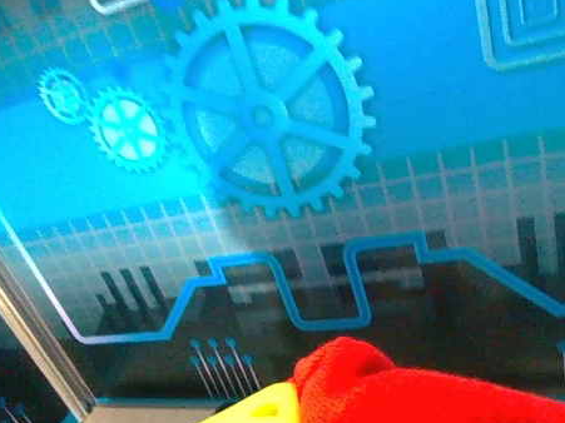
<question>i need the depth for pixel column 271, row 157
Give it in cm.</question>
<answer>Pixel column 271, row 157 appears at a camera distance of 65.9 cm.</answer>
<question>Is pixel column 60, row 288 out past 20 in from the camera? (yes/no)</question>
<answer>Yes</answer>
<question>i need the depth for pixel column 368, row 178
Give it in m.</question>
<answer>Pixel column 368, row 178 is at a depth of 0.629 m.</answer>
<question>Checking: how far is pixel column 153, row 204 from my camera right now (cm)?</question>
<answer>The camera is separated from pixel column 153, row 204 by 75.8 cm.</answer>
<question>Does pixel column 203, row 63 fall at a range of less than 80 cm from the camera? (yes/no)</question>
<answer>Yes</answer>
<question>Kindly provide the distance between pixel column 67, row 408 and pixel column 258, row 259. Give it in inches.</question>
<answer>The direct distance between pixel column 67, row 408 and pixel column 258, row 259 works out to 24.0 in.</answer>
